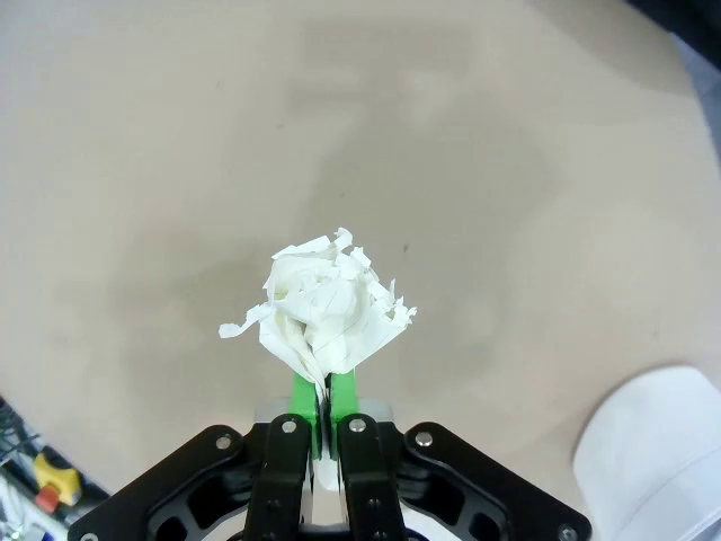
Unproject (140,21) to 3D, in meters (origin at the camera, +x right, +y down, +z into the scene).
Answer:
(-0.113, -0.133, 0.159)

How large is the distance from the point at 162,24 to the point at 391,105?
0.125m

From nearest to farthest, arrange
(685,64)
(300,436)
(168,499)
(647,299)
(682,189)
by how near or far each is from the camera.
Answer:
(168,499)
(300,436)
(685,64)
(682,189)
(647,299)

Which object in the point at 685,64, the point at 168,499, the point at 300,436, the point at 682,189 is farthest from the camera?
the point at 682,189

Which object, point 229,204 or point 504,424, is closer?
point 229,204

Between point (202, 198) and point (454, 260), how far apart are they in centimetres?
13.8

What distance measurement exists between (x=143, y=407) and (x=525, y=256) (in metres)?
0.282

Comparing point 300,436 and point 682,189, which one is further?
point 682,189

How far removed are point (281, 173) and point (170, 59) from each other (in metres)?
0.085

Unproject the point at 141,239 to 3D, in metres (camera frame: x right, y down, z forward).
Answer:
(-0.126, -0.024, 0.212)

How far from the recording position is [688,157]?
0.602 ft

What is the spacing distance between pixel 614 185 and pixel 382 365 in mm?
173

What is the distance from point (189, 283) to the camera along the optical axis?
22.3 cm

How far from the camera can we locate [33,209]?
0.664ft

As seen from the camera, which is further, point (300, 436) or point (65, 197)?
point (65, 197)

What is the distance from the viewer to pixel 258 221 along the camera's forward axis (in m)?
0.207

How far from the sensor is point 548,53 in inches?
6.54

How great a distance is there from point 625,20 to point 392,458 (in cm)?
23.4

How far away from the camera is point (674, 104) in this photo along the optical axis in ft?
0.560

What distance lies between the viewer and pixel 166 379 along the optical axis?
25.5cm

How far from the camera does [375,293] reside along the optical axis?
126 millimetres

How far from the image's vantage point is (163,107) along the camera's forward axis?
0.180m

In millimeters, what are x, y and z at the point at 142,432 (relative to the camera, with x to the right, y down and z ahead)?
(-175, 121, 281)
